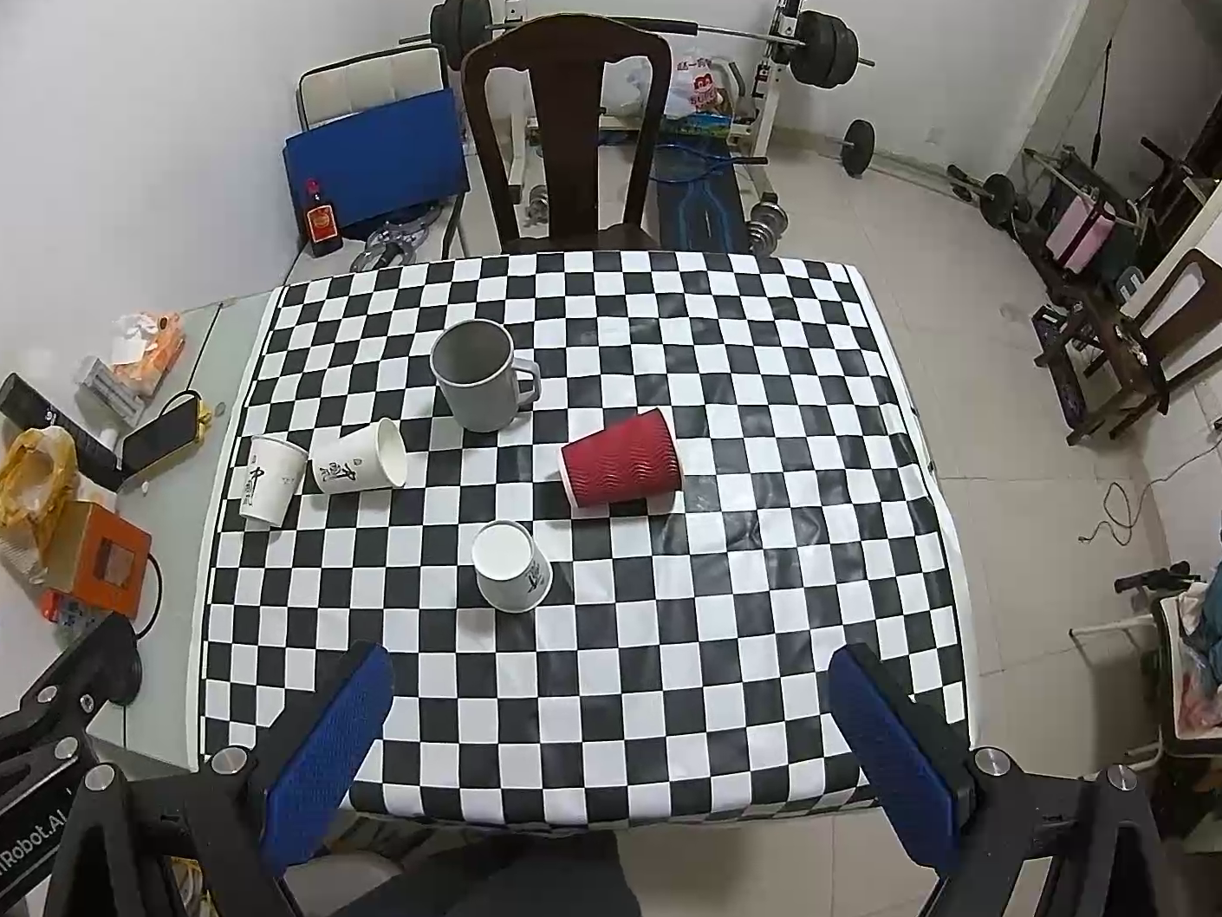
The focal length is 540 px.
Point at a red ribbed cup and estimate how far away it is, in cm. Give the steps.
Position in the image: (629, 459)
Edges: (563, 479), (673, 448)
Size in pixels = sqrt((673 - 563)^2 + (479 - 448)^2) = 114 px
Physical size: about 10.8 cm
Depth = focal length * physical size / size in pixels = 540 * 10.8 / 114 = 51.2 cm
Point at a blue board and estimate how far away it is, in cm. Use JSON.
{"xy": [384, 159], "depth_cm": 93.1}
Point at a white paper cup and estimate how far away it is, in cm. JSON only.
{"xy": [364, 459], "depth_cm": 50.4}
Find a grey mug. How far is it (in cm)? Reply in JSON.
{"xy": [475, 366], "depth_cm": 55.2}
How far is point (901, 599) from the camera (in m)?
0.512
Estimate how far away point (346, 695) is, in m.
0.086
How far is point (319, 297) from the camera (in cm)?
65.2
